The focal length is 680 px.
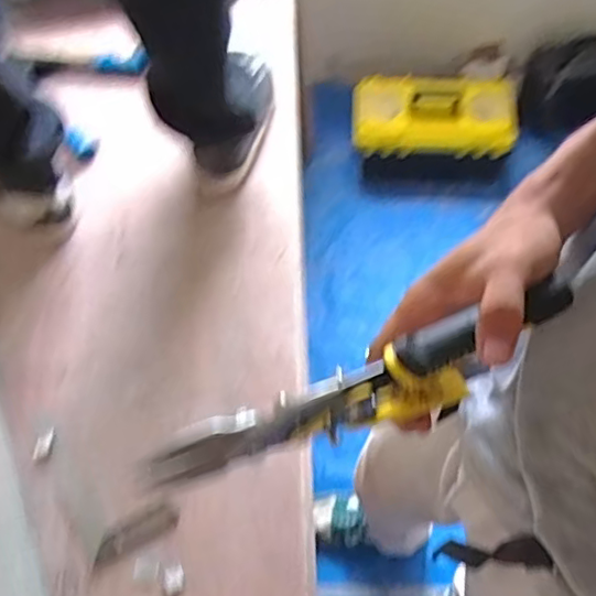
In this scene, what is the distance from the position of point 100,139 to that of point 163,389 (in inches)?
17.58

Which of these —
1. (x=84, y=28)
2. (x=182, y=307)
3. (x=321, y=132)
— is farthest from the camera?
(x=321, y=132)

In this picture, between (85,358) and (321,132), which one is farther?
(321,132)

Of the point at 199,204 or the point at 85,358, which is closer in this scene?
the point at 85,358

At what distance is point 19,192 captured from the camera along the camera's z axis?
94.2 cm

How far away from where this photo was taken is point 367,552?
4.347ft

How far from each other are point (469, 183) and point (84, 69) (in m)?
1.012

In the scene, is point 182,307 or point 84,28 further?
point 84,28

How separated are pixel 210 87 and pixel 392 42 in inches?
48.03

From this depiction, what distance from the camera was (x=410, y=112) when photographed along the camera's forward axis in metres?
1.729

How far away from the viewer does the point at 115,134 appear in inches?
43.63

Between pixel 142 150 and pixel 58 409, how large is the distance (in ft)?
1.492

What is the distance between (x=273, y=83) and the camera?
1044mm

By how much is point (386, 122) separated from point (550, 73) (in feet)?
1.401

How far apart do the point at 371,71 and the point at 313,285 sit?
2.343 feet

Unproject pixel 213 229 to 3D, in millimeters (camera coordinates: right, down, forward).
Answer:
(-112, -89, 960)

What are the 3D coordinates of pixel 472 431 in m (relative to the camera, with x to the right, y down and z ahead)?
(0.139, 0.106, 0.522)

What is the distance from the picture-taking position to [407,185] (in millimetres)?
1801

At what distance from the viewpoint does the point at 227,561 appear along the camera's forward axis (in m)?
0.718

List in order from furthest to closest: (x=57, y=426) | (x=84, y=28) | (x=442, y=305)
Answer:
(x=84, y=28) → (x=57, y=426) → (x=442, y=305)

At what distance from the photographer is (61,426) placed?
0.816 metres

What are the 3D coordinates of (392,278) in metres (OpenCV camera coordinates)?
(0.245, -0.048, 1.744)

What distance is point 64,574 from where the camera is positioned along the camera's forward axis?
2.361ft
